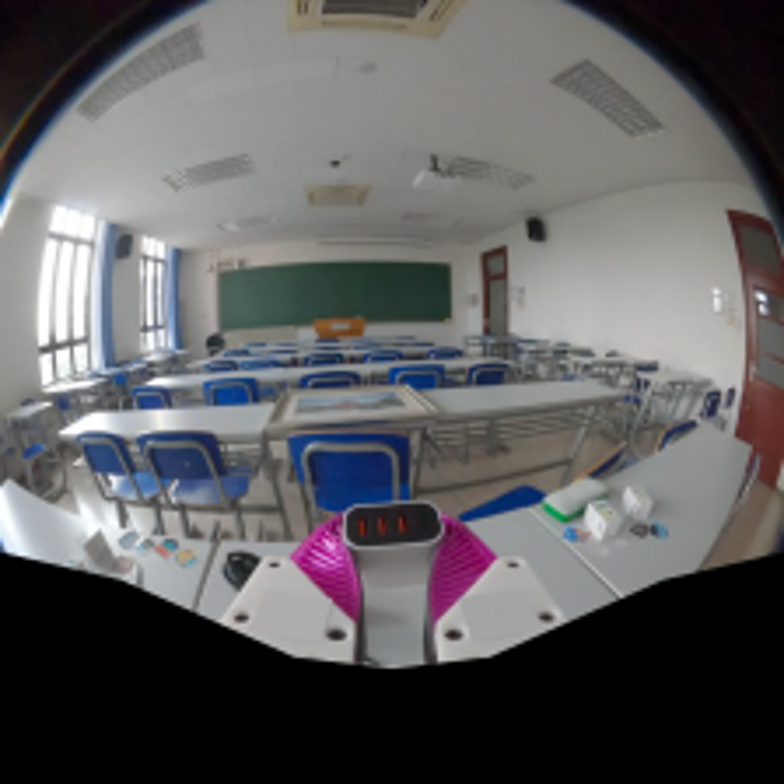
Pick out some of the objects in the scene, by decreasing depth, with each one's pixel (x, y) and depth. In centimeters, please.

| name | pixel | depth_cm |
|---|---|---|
| green chalkboard | [302, 292] | 642.5 |
| brown door | [495, 264] | 627.2 |
| wooden podium | [327, 327] | 547.9 |
| blue curtain | [173, 257] | 492.3 |
| black wall speaker | [537, 232] | 445.5 |
| blue chair | [418, 376] | 197.2 |
| blue chair | [239, 390] | 179.7 |
| blue chair | [323, 379] | 176.6 |
| blue chair | [152, 397] | 155.1 |
| blue chair | [334, 474] | 94.2 |
| blue chair | [190, 470] | 92.3 |
| black computer mouse | [239, 565] | 34.3 |

